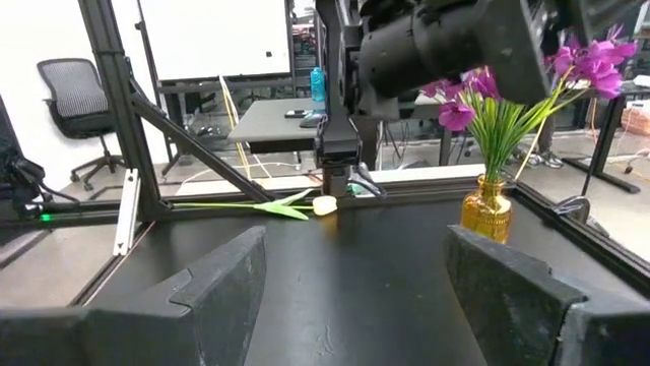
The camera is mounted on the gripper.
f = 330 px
Relative to my fingers, the yellow vase is on my right.
Looking down the gripper's axis, the fingertips are behind the yellow vase by 29.5 centimeters.
